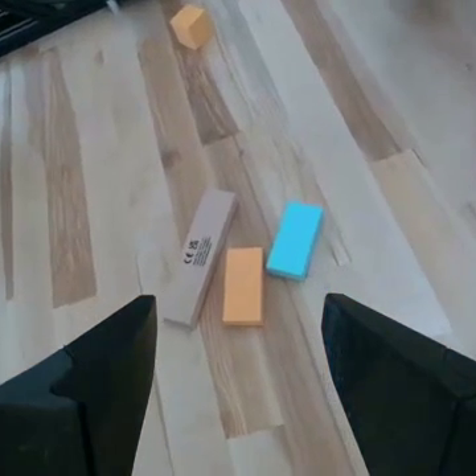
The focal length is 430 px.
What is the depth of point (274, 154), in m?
0.399
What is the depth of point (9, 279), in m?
0.435
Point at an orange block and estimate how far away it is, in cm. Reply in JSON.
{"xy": [191, 21], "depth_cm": 46.8}
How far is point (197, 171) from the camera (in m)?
0.419
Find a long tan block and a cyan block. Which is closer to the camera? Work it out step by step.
Long tan block: pixel (212, 222), depth ≈ 37.3 cm
Cyan block: pixel (291, 253), depth ≈ 33.8 cm
Depths: 33.8 < 37.3
Closer: cyan block
